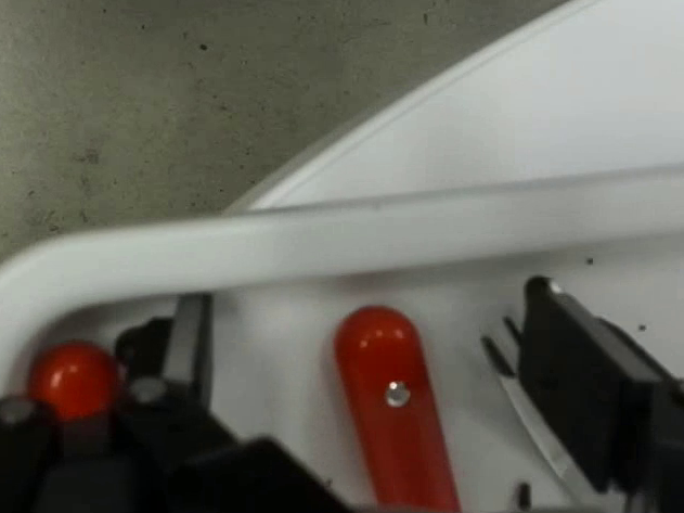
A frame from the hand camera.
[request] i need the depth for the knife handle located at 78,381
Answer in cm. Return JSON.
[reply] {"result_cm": 14.1}
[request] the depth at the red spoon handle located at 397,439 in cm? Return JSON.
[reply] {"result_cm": 16.0}
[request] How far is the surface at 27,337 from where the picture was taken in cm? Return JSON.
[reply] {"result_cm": 12.5}
